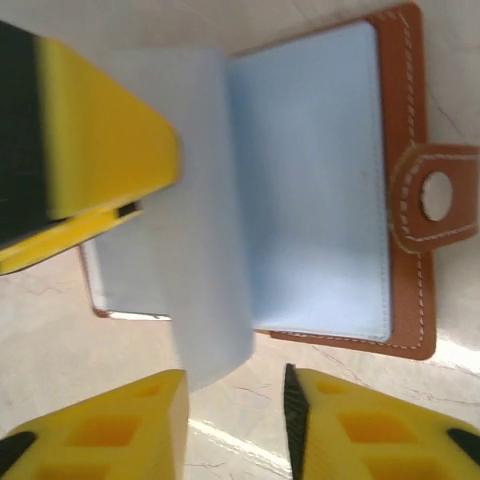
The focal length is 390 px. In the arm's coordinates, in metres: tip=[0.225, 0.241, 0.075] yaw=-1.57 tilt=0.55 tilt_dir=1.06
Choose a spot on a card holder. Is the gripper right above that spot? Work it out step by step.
Card holder: at (316, 180)
Going straight down, the gripper lands at: (305, 315)
Gap right in the picture ≈ 0.003 m
Gap up in the picture ≈ 0.047 m
Picture right, in the arm's axes = (cos(yaw), sin(yaw)) = (cos(-1.57), sin(-1.57)) = (0.001, -1.000)
Picture up, in the arm's axes = (-sin(yaw), cos(yaw)) = (1.000, 0.001)
Move = gap right × picture right + gap up × picture up = 0.003 × (0.001, -1.000) + 0.047 × (1.000, 0.001) = (0.047, -0.003) m
New position = tip + move = (0.225, 0.241) + (0.047, -0.003) = (0.272, 0.238) m
Distance to move = √(0.047² + (-0.003)²) = 0.047 m
Lined up (within 0.02 m)? 0.047 ≥ 0.02, so no
